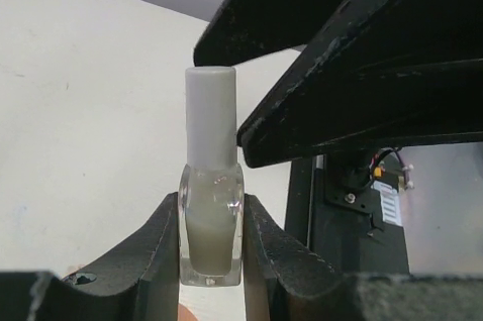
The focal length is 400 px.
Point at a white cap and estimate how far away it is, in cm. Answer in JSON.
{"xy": [211, 123], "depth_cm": 11.5}
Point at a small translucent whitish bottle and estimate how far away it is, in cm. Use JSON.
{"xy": [211, 186], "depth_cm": 12.0}
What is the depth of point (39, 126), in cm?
51.7
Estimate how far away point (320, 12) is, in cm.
16.4
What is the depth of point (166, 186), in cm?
50.4
